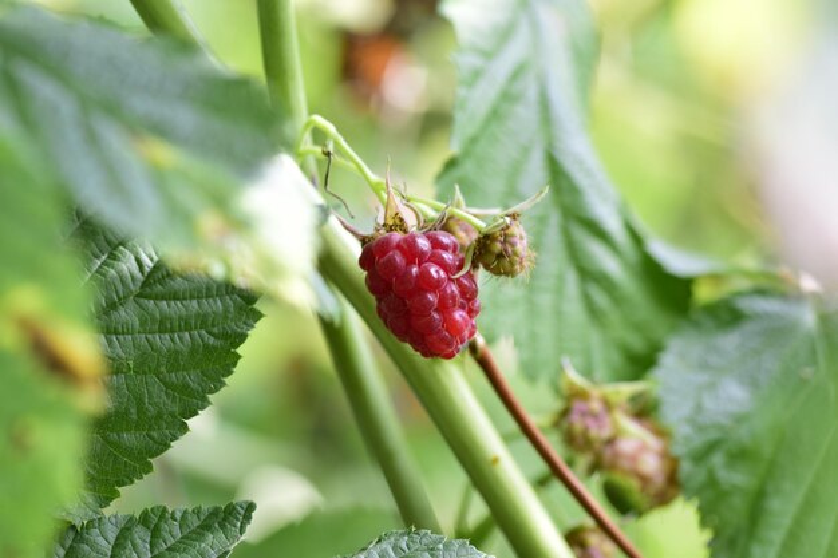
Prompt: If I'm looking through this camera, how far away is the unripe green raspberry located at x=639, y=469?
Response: The distance between the lens and the unripe green raspberry located at x=639, y=469 is 0.317m.

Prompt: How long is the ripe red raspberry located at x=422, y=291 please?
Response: Physically, the ripe red raspberry located at x=422, y=291 is about 0.020m in length.

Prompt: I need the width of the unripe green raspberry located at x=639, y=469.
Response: Edge to edge, the unripe green raspberry located at x=639, y=469 spans 0.014m.

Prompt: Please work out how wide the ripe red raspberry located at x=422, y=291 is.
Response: A grasp on the ripe red raspberry located at x=422, y=291 requires a jaw opening of about 0.014m.

